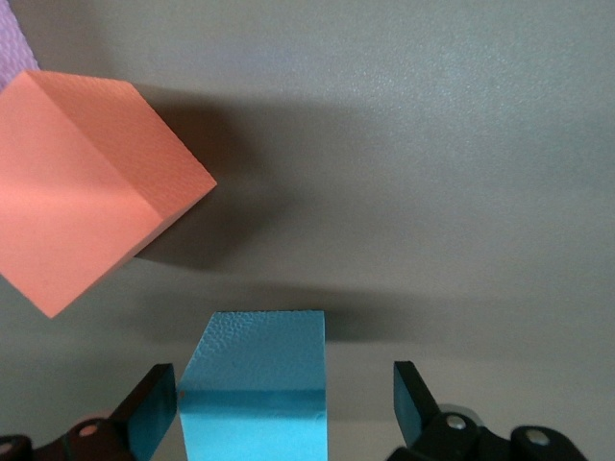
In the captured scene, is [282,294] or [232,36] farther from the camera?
[282,294]

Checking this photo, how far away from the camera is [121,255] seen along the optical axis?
0.408 ft

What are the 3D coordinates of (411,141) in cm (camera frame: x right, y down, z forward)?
(4.5, -4.0, 16.5)

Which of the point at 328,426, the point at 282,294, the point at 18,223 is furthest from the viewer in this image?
the point at 328,426

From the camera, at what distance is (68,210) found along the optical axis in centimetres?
12.0

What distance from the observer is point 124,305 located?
198 millimetres

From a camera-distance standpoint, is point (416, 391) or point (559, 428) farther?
point (559, 428)

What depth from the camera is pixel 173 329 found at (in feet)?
0.66

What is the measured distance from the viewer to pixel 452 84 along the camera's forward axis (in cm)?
15.7

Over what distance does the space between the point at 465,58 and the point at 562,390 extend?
0.589 ft

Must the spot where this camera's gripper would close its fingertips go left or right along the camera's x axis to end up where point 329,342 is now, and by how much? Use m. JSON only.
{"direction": "right", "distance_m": 0.021}

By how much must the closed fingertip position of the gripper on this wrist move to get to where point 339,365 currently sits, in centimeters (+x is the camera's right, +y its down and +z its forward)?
(2.7, 1.3, 3.8)

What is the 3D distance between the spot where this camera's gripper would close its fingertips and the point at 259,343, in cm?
1.6

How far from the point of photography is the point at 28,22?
159 mm

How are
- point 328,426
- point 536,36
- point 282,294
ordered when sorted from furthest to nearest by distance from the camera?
1. point 328,426
2. point 282,294
3. point 536,36

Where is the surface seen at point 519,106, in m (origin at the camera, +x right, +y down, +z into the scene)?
(0.090, -0.054, 0.158)

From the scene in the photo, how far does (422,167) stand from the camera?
0.551ft

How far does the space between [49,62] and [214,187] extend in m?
0.09

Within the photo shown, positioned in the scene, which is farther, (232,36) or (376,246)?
(376,246)

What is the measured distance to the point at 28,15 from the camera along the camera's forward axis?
0.518 ft

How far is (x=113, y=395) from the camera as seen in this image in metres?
0.22

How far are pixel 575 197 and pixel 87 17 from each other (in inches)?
8.99

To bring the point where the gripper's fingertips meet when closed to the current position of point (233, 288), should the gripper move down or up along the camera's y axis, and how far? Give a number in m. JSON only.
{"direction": "up", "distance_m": 0.031}

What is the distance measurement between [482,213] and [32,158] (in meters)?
0.18

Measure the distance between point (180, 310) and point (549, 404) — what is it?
207 millimetres

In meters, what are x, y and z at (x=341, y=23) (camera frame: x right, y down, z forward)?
(0.013, -0.086, 0.152)

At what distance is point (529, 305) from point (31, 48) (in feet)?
0.86
